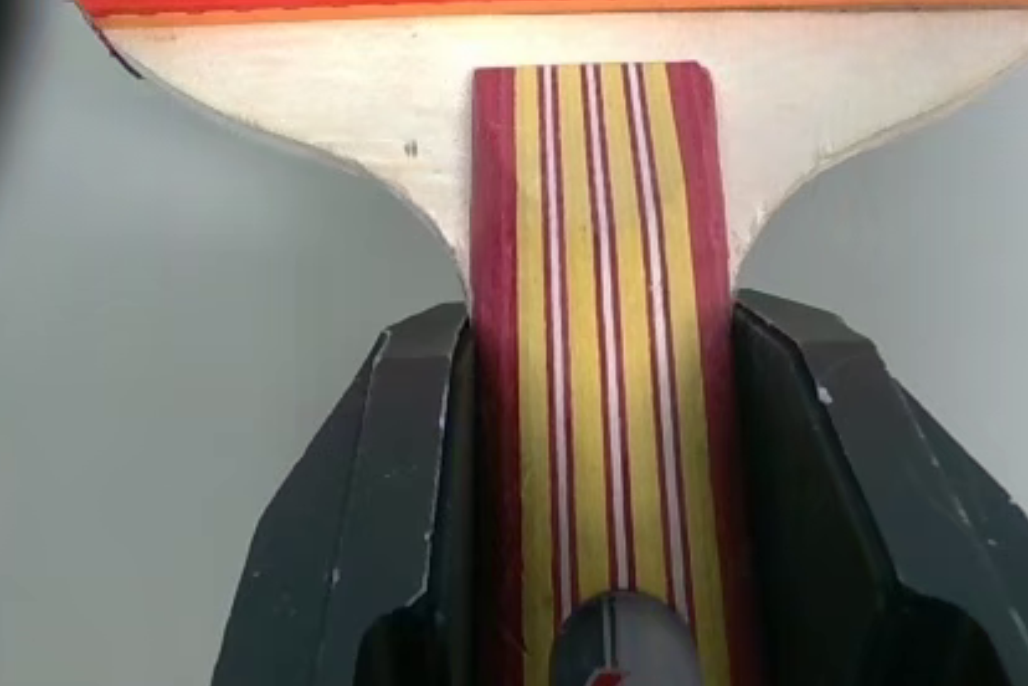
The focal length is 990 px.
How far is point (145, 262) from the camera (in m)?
0.137
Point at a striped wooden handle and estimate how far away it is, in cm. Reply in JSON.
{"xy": [599, 232], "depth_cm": 9.3}
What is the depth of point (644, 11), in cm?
10.6
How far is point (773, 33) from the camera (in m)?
0.106
